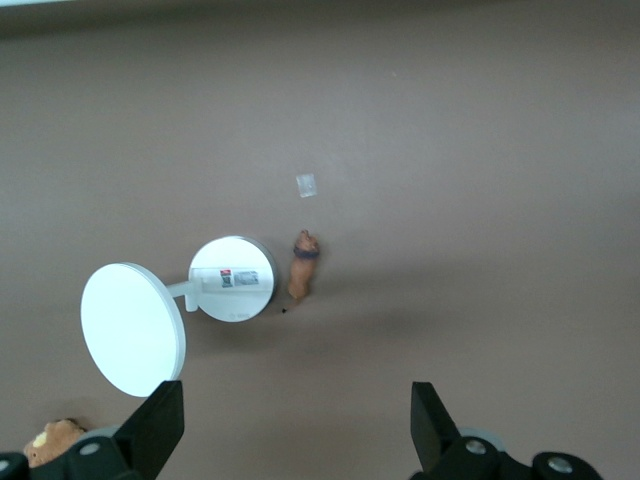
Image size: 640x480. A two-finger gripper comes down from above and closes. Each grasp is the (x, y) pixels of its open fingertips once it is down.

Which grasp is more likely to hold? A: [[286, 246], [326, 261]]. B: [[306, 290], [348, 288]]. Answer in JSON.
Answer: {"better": "A", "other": "finger_hits_object"}

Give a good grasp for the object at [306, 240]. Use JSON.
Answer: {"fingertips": [[285, 260], [322, 268]]}

